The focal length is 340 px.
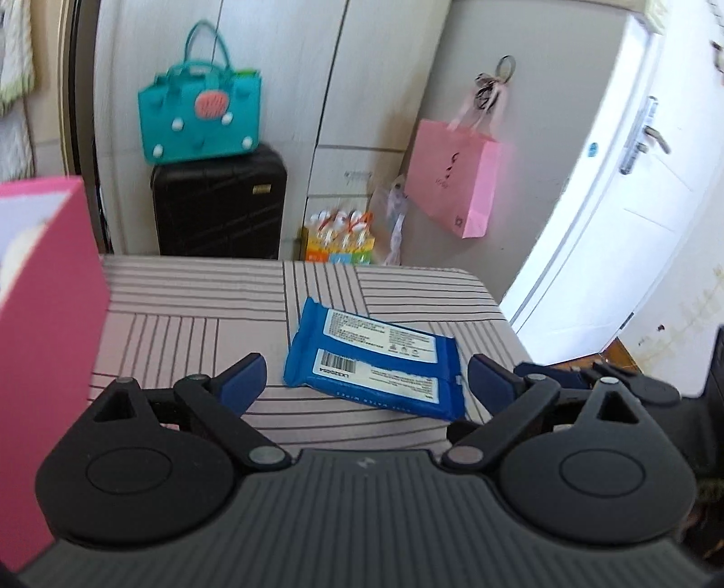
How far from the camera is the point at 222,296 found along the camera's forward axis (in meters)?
0.265

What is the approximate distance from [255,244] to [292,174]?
0.975ft

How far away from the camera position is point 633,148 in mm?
557

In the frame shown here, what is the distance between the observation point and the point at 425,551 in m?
0.035

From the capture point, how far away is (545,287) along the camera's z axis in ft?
2.684

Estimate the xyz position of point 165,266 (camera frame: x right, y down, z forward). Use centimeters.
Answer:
(-18.2, -1.2, 27.1)

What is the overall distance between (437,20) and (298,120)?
0.574 meters

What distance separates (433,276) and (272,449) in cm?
31.9

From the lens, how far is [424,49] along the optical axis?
90.6 cm

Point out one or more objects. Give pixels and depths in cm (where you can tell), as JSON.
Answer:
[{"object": "pink box", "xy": [49, 352]}, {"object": "striped bed cover", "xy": [190, 294], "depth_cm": 25.6}]

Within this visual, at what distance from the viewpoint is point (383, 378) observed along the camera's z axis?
0.747 feet

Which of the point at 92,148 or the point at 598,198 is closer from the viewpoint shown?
the point at 598,198

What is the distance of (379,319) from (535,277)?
0.646 m

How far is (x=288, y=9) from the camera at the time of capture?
680 millimetres

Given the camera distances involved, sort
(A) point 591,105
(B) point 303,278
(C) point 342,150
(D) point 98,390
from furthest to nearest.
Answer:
(C) point 342,150 → (A) point 591,105 → (B) point 303,278 → (D) point 98,390

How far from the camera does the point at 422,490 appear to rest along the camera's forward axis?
48 millimetres

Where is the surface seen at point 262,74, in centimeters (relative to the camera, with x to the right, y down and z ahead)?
(-28.5, -57.4, 79.1)

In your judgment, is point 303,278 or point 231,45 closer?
point 303,278
